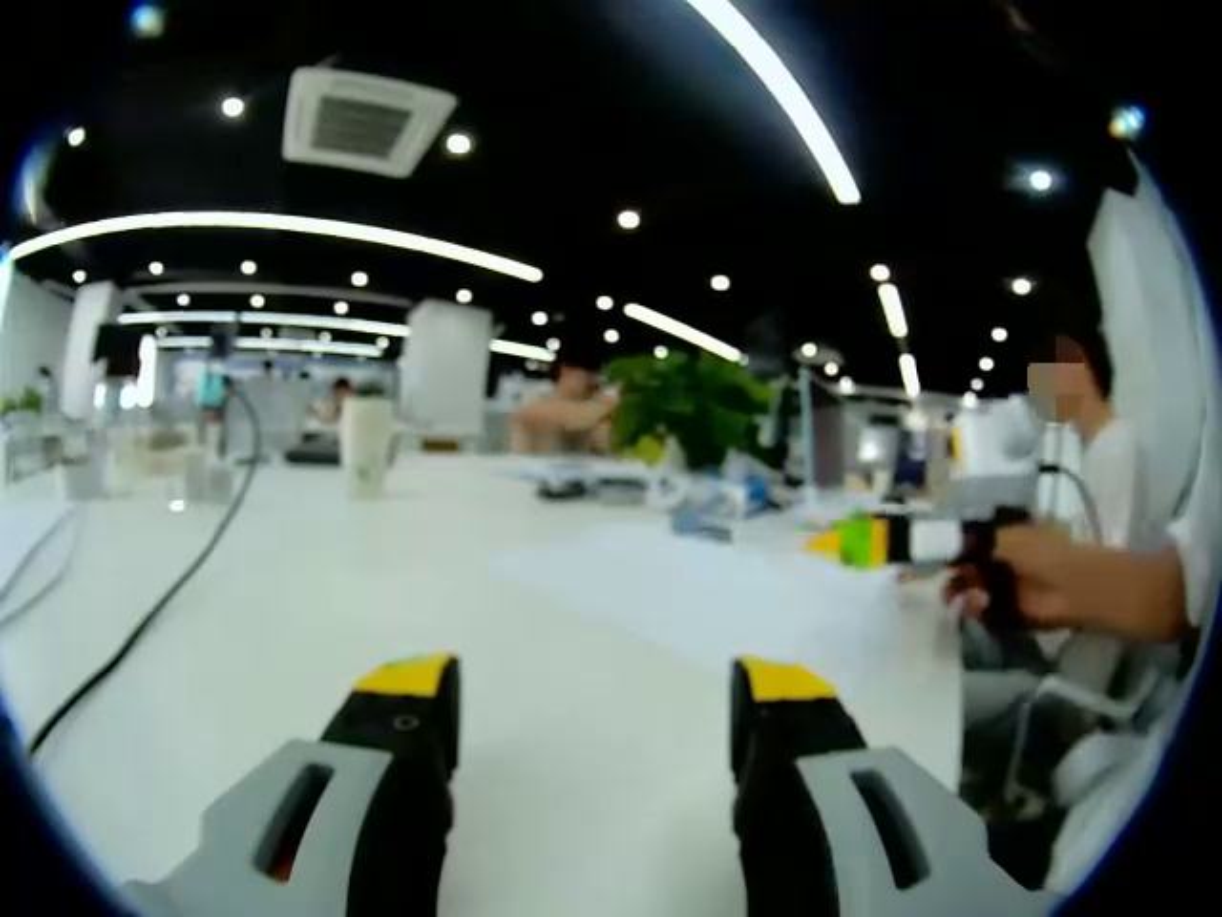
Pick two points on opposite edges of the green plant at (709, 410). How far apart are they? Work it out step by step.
Real span ~ 25.6 cm
Opposite edges: (619, 410), (764, 410)
Span in the image = 764 - 619 = 145 px
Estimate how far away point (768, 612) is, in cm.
26.7
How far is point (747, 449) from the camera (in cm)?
66.9
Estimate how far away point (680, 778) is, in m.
0.11
